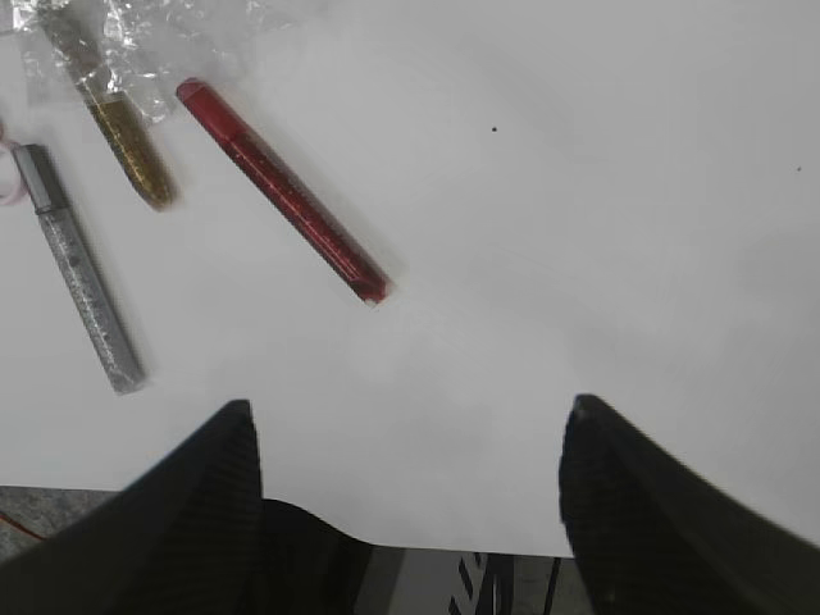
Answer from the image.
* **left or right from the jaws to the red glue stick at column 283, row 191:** Left.
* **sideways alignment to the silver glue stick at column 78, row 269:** 6 inches to the left.
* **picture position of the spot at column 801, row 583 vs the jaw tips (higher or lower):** Lower.
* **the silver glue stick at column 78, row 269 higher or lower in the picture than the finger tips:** Higher.
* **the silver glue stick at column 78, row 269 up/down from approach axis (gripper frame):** 2 inches down.
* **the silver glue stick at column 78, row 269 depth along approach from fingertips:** 7 inches.
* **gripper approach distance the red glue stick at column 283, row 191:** 7 inches.
